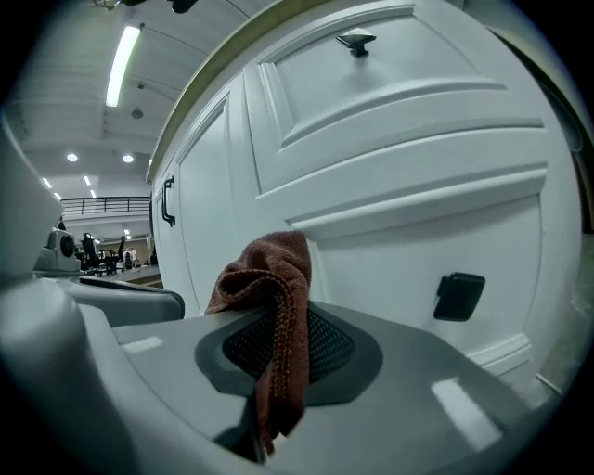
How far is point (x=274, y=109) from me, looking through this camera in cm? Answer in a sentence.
Its depth is about 11.5 centimetres.
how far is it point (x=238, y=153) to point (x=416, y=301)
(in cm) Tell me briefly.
Looks like 21.8 centimetres.
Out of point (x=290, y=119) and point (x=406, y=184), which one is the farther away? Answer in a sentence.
It would be point (x=290, y=119).
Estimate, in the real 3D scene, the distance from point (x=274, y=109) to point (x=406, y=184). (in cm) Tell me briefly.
~14.1 centimetres
